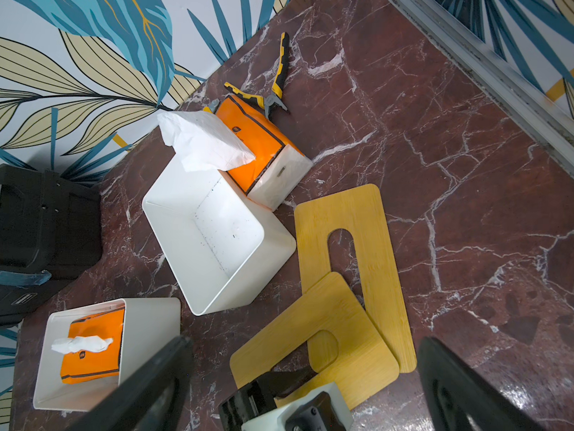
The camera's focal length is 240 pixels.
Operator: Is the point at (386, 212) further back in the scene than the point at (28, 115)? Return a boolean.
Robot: False
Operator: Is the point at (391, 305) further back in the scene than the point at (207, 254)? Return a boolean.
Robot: False
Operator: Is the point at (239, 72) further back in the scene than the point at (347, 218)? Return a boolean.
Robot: True
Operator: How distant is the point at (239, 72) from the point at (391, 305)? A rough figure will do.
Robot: Just about 0.49 m.
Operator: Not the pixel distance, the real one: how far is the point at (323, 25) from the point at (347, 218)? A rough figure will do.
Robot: 0.33 m
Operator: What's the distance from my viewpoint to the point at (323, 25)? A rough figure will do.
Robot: The camera is 0.42 m from the point at (323, 25).
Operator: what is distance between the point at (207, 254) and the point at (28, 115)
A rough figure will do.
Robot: Roughly 0.49 m.
